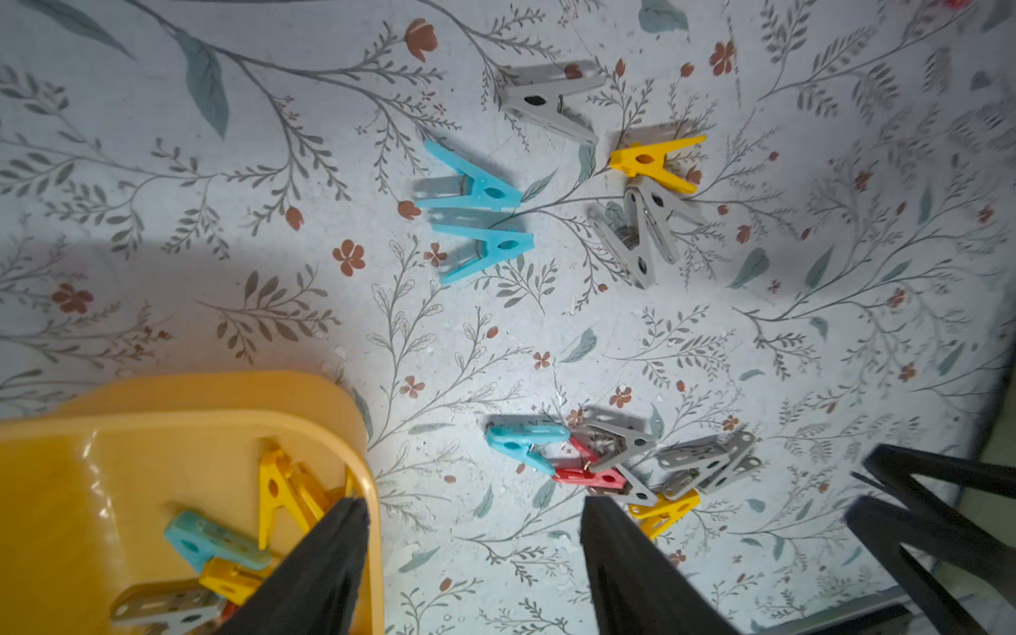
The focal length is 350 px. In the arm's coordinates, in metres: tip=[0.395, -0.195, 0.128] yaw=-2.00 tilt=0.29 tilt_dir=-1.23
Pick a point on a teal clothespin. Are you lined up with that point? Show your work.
Teal clothespin: pixel (492, 194)
Going straight down, the gripper lands at: (439, 345)
Error right in the picture ≈ 0.032 m
Error up in the picture ≈ 0.082 m
Picture right, in the arm's axes = (cos(yaw), sin(yaw)) = (cos(-2.00), sin(-2.00)) = (-0.416, -0.909)
Picture up, in the arm's axes = (-sin(yaw), cos(yaw)) = (0.909, -0.416)
Move = error right · picture right + error up · picture up = 0.032 · (-0.416, -0.909) + 0.082 · (0.909, -0.416) = (0.061, -0.063) m
Goal = tip + move = (0.395, -0.195) + (0.061, -0.063) = (0.456, -0.258) m
Distance to move = √(0.061² + (-0.063)²) = 0.088 m
Lined up (within 0.02 m)? 0.088 ≥ 0.02, so no
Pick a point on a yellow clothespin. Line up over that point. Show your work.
Yellow clothespin: pixel (640, 160)
Going straight down, the gripper lands at: (439, 345)
Error right in the picture ≈ 0.124 m
Error up in the picture ≈ 0.101 m
Picture right, in the arm's axes = (cos(yaw), sin(yaw)) = (cos(-2.00), sin(-2.00)) = (-0.416, -0.909)
Picture up, in the arm's axes = (-sin(yaw), cos(yaw)) = (0.909, -0.416)
Move = error right · picture right + error up · picture up = 0.124 · (-0.416, -0.909) + 0.101 · (0.909, -0.416) = (0.040, -0.155) m
Goal = tip + move = (0.395, -0.195) + (0.040, -0.155) = (0.435, -0.350) m
Distance to move = √(0.040² + (-0.155)²) = 0.160 m
Already lined up (within 0.02 m)? 0.160 ≥ 0.02, so no
